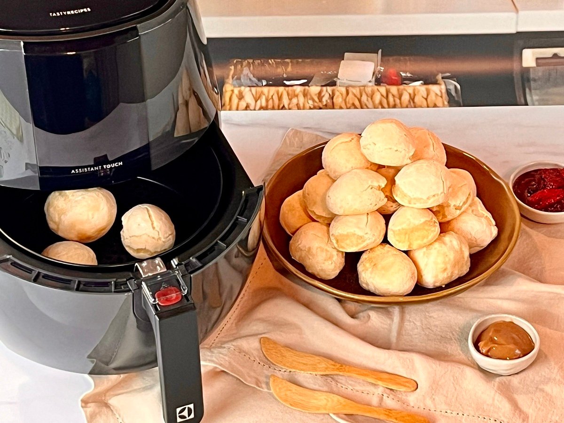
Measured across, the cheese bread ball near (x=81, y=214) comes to 2.6 in.
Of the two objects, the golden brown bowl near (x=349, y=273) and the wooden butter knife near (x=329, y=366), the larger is the golden brown bowl.
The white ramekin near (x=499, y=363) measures 2.6 in across.
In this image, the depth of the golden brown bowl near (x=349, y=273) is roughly 43.9 in.
